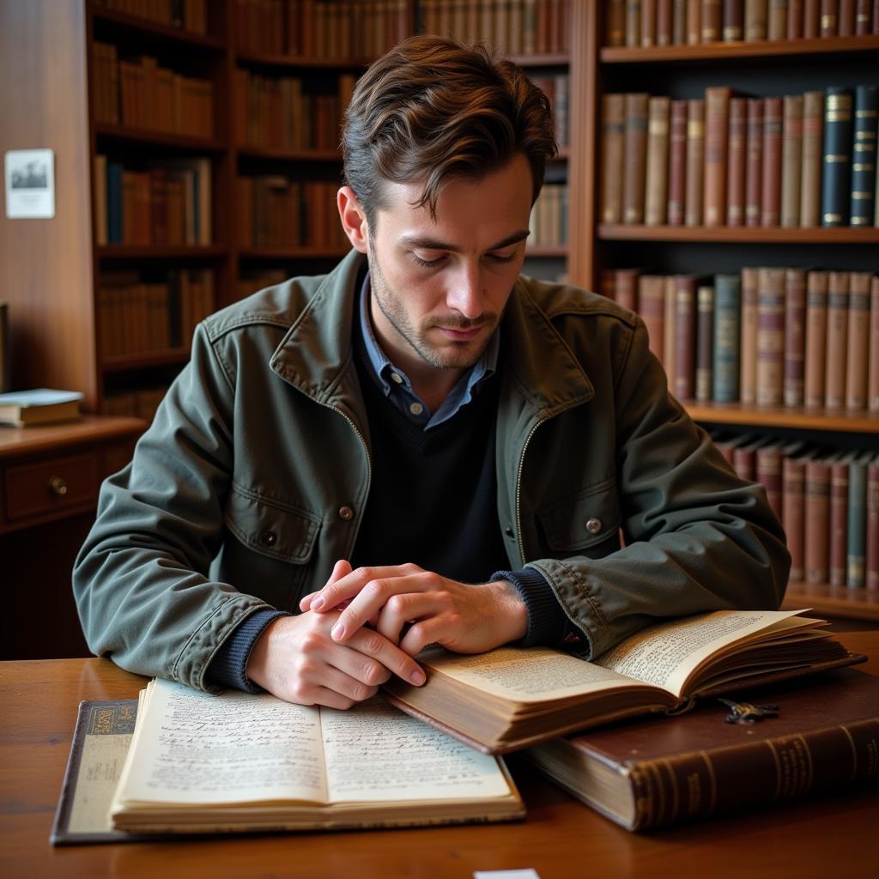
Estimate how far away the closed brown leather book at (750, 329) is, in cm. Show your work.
Endpoints: (749, 268), (748, 406)
True size: about 33.8 cm
Size in pixels = sqrt((749 - 748)^2 + (406 - 268)^2) = 138 px
Focal length: about 1110 px
Depth = focal length * true size / size in pixels = 1110 * 33.8 / 138 = 271.9 cm
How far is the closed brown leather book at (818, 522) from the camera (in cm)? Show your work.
Endpoints: (818, 459), (816, 585)
True size: about 30.3 cm
Size in pixels = sqrt((818 - 816)^2 + (585 - 459)^2) = 126 px
Depth = focal length * true size / size in pixels = 1110 * 30.3 / 126 = 266.9 cm
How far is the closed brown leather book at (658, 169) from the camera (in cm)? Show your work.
Endpoints: (660, 97), (655, 226)
True size: about 32.0 cm
Size in pixels = sqrt((660 - 655)^2 + (226 - 97)^2) = 129 px
Depth = focal length * true size / size in pixels = 1110 * 32.0 / 129 = 275.3 cm
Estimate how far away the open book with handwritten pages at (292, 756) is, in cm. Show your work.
Endpoints: (114, 792), (518, 792)
True size: about 31.6 cm
Size in pixels = 518 - 114 = 404 px
Depth = focal length * true size / size in pixels = 1110 * 31.6 / 404 = 86.8 cm
